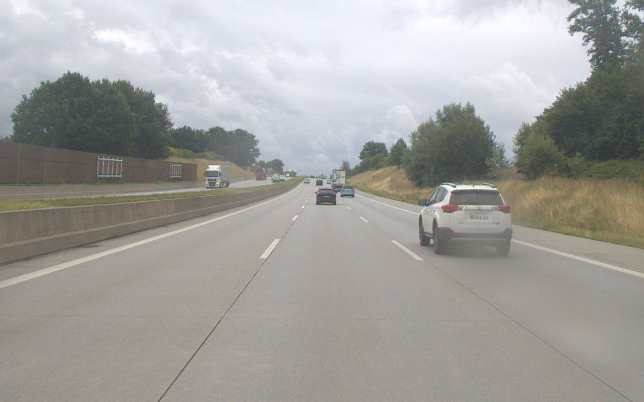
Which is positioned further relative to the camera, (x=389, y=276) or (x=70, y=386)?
(x=389, y=276)

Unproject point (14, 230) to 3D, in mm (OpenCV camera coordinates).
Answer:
(-6245, 569, 15127)

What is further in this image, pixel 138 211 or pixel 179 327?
pixel 138 211

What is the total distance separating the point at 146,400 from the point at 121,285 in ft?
20.6

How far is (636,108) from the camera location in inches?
2907

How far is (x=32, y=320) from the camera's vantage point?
8503 mm

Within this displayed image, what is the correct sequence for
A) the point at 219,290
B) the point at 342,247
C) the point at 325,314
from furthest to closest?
the point at 342,247
the point at 219,290
the point at 325,314

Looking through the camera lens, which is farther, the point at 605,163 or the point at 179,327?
the point at 605,163

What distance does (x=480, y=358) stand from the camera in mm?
6773

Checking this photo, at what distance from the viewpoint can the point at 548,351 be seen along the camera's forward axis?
7.13 metres

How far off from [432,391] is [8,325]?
499 centimetres

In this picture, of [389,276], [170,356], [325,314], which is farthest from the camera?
[389,276]

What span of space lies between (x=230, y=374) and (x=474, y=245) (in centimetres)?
1048

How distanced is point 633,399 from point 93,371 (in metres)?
4.29

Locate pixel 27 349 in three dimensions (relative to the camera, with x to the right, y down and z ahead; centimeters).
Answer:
(-278, 133, 704)

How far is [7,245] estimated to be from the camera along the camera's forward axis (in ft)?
48.3

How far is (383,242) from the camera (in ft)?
69.4

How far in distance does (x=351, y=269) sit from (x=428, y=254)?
4004mm

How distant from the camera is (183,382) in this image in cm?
581

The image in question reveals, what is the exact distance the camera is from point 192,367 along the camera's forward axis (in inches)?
249

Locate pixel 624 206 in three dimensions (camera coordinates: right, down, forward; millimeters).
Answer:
(15609, 292, 37427)

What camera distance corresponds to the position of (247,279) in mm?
12405

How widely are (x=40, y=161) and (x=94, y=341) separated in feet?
218
